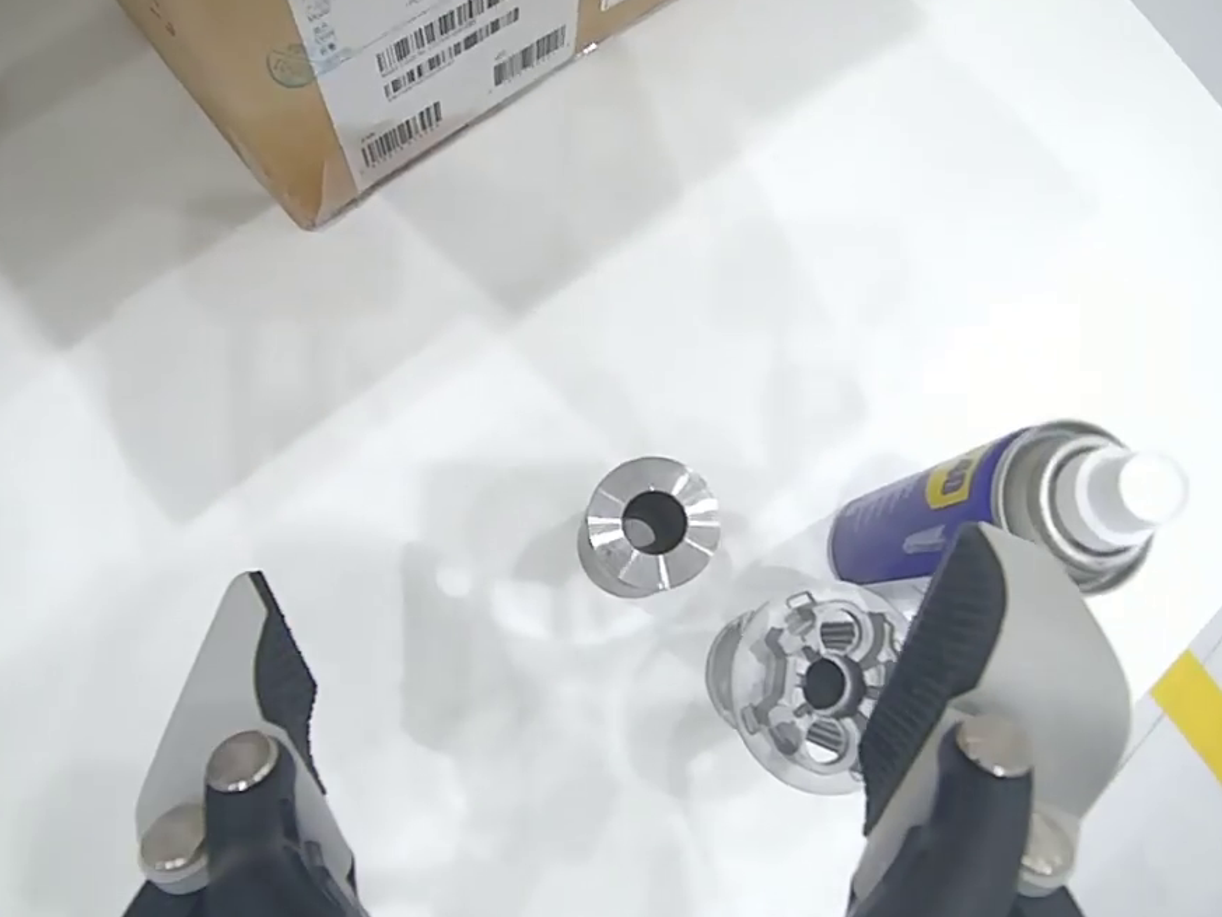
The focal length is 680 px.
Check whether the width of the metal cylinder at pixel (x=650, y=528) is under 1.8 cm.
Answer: No
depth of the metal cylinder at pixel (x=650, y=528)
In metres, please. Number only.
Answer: 0.197
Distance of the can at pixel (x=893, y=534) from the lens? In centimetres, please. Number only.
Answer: 19.9
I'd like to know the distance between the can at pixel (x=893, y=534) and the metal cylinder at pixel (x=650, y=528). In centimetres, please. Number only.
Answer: 7.3
